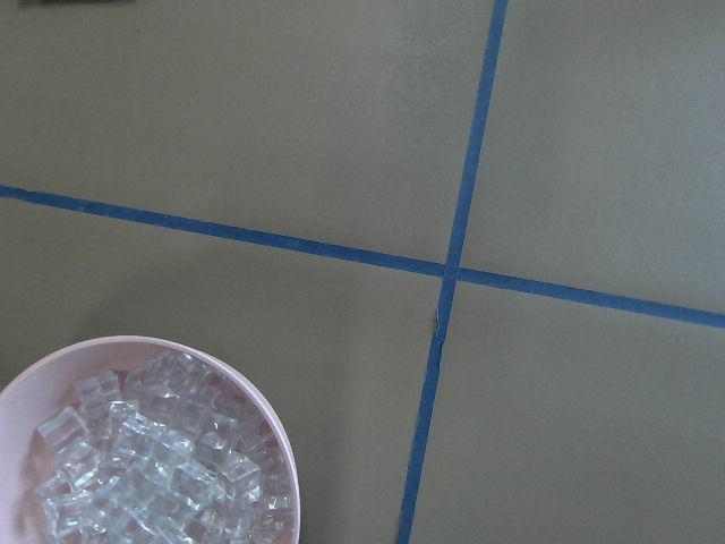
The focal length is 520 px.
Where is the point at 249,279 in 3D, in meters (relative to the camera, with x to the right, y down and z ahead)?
(-0.087, 0.007, 0.399)

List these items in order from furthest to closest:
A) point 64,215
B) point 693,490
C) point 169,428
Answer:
point 64,215 > point 693,490 > point 169,428

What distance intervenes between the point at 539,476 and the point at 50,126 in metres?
0.461

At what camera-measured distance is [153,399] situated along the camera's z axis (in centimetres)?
34.4

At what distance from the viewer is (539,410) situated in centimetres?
38.2

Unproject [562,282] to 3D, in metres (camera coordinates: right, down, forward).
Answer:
(0.146, 0.009, 0.386)

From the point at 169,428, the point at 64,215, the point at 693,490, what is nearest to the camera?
the point at 169,428

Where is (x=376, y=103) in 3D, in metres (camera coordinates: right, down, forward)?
(0.010, -0.128, 0.402)

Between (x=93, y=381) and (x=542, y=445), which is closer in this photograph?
(x=93, y=381)

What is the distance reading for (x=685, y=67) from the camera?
39.1 cm

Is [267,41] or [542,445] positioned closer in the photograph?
[542,445]

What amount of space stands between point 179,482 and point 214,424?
0.041m

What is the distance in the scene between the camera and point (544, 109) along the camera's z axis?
1.295ft

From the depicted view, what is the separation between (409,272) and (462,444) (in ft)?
0.433

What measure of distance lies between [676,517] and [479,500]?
14.0cm

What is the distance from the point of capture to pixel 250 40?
0.411 m

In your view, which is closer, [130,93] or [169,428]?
[169,428]

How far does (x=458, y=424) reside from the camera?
0.384 metres

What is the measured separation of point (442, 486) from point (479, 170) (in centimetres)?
23.5

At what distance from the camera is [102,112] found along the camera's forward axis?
1.359 feet

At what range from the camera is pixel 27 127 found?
0.417 meters

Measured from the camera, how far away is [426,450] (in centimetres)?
38.5

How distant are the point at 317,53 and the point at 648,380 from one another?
0.348m
